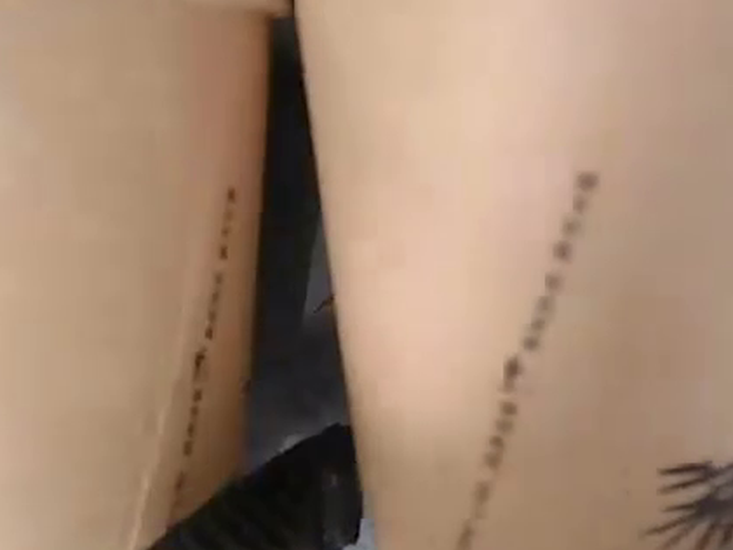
Guess how far the point at 310,540 is from the lens. Roughly is fine. From the viewpoint of this photo, the point at 310,540 is 4 inches away.
Guess how far the point at 75,282 is from the lens. Roughly is fine. From the viewpoint of this photo, the point at 75,282 is 4 inches away.
Guess how far the point at 249,528 is from the lens. Roughly is fine. From the viewpoint of this photo, the point at 249,528 is 4 inches away.
Guess how far the point at 239,94 is from the lens. Roughly is fine. From the viewpoint of this photo, the point at 239,94 is 4 inches away.
Guess how far the point at 33,162 is from the lens. Roughly is fine. From the viewpoint of this photo, the point at 33,162 is 3 inches away.
Guess how far the point at 268,295 is from the lens. Roughly is fine. From the viewpoint of this photo, the point at 268,295 is 6 inches away.
